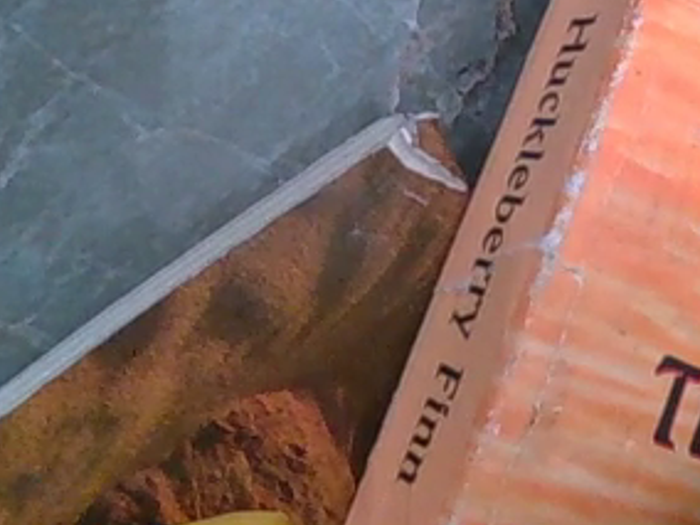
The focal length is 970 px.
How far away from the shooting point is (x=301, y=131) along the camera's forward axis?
0.100 meters

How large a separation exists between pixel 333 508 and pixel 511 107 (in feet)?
0.146

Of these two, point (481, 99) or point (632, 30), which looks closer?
point (632, 30)

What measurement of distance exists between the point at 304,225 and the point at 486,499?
3.0 centimetres

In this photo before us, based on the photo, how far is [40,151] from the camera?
0.304 ft

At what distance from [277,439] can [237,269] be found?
0.056ft

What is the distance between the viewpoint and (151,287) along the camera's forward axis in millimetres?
97

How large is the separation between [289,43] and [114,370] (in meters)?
0.035

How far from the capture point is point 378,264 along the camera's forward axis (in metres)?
0.097

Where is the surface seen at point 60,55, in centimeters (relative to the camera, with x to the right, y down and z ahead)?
(-2.6, -1.9, 9.1)

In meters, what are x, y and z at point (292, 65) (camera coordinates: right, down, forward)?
(-0.006, -0.020, 0.098)

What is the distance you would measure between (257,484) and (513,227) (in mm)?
35

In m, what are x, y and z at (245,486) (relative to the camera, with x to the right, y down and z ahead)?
(-0.009, 0.021, 0.097)

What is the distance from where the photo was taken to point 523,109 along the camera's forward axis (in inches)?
3.77

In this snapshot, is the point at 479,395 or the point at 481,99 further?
the point at 481,99

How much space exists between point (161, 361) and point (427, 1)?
0.045 metres

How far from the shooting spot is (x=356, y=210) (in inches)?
3.77

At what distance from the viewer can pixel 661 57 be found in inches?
3.26

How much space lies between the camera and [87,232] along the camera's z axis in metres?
0.096

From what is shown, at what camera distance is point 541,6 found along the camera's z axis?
0.105m
